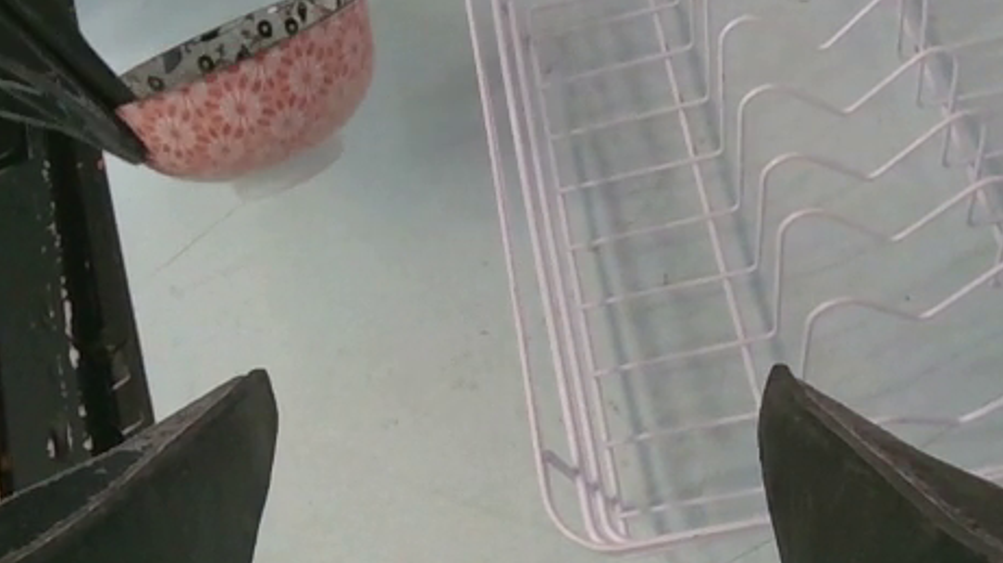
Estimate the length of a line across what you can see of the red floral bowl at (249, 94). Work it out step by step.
Physical size: about 8.9 cm
Edges: (144, 140), (371, 40)
Size in pixels = sqrt((371 - 144)^2 + (140 - 40)^2) = 248 px
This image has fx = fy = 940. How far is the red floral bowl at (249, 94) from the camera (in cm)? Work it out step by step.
Depth = focal length * physical size / size in pixels = 940 * 8.9 / 248 = 33.7 cm
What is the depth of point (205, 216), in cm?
48.3
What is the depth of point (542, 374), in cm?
41.3
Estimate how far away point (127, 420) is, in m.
0.444
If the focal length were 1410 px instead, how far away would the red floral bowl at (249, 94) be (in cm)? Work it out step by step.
Depth = focal length * physical size / size in pixels = 1410 * 8.9 / 248 = 50.6 cm
